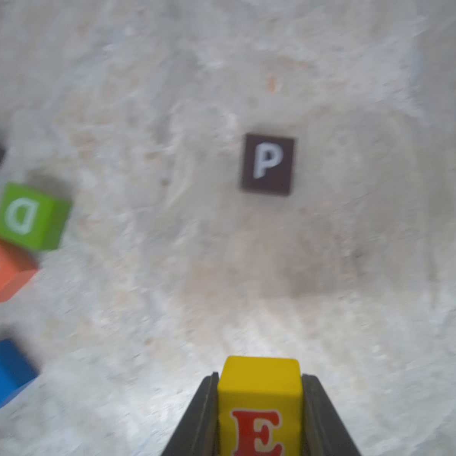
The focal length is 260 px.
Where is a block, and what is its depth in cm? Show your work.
Position in the image: (260, 385)
Edges: (218, 406), (302, 406)
Apparent size = 302 − 218 = 84 px
Actual size ≈ 2.5 cm
Depth = focal length × actual size / apparent size = 260 × 2.5 / 84 = 7.7 cm
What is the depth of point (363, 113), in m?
0.160
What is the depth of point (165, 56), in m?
0.162
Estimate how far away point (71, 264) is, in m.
0.166
